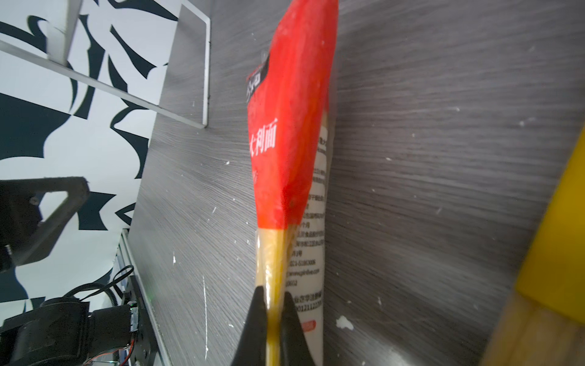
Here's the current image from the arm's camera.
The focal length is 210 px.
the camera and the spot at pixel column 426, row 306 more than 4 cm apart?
Yes.
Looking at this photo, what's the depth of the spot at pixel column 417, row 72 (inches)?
The camera is 4.7 in from the spot at pixel column 417, row 72.
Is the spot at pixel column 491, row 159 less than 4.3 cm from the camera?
No.
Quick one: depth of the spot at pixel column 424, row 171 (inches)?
Looks like 4.3 in.
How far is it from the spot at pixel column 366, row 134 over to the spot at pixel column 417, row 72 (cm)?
That's roughly 4.1 cm.
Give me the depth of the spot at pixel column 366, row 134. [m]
I'd say 0.134 m.
